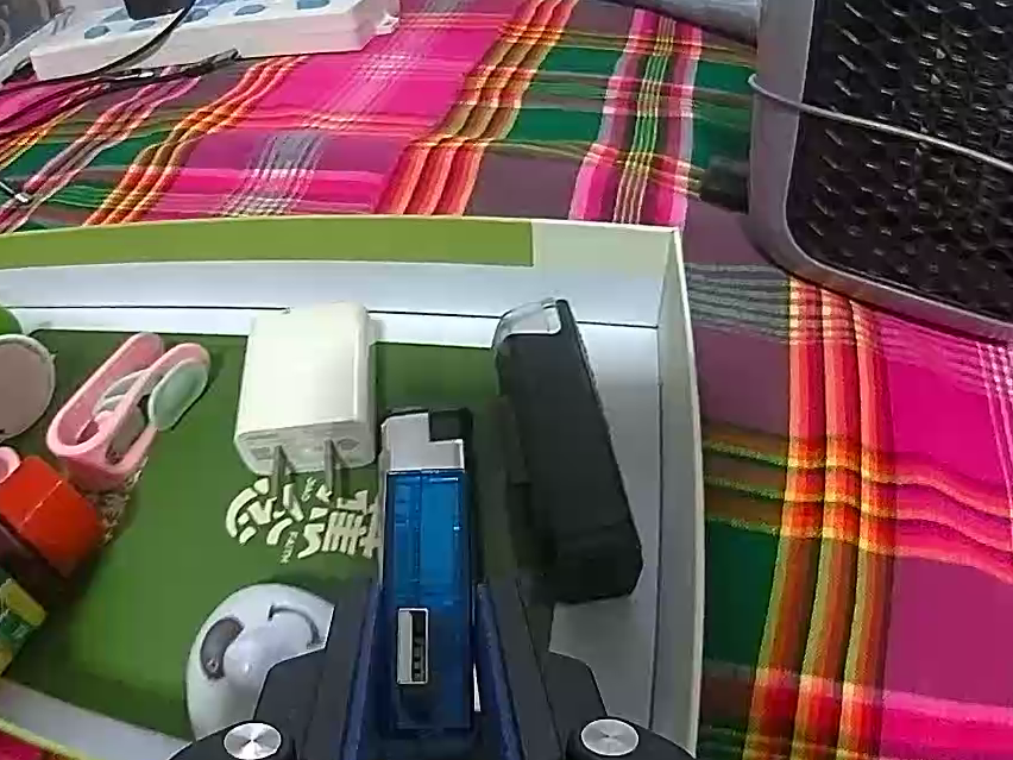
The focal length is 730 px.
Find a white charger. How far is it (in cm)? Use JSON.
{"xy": [308, 360], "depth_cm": 17.6}
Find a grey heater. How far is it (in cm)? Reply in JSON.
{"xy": [956, 49], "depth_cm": 12.4}
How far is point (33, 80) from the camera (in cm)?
44.0
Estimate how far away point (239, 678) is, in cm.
12.7
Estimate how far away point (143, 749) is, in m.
0.14
